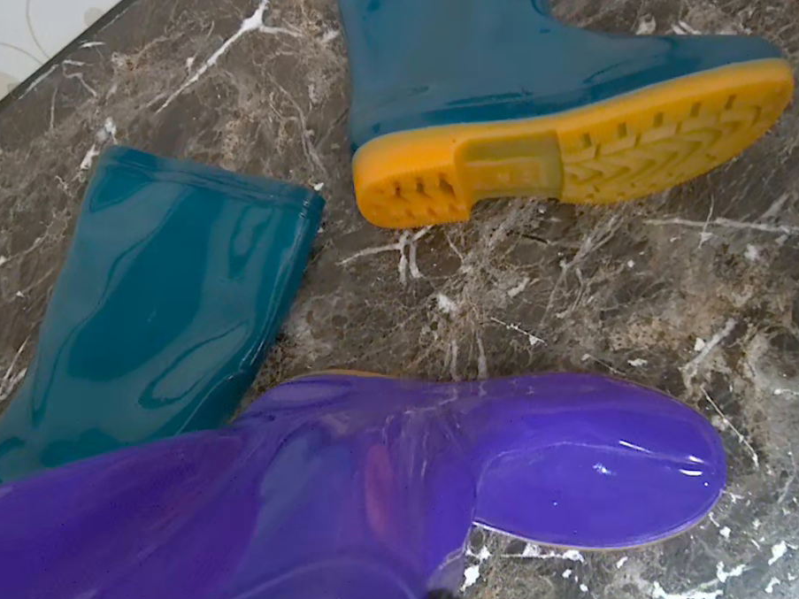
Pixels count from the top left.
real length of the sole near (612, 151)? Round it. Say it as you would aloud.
Twenty-four centimetres.
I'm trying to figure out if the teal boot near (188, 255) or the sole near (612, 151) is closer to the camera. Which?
The sole.
